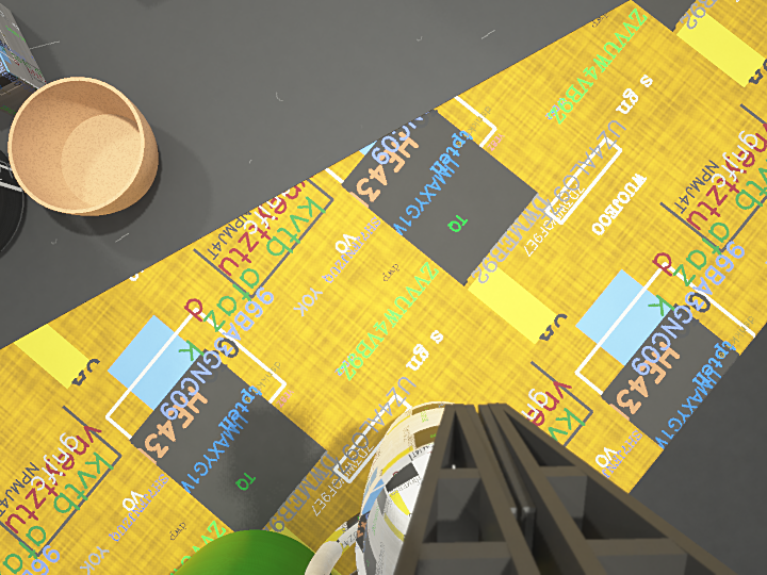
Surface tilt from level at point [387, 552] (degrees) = 87
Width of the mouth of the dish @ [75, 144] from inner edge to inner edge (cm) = 6.4
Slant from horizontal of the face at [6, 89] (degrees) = 90
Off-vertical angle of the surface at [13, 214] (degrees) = 0
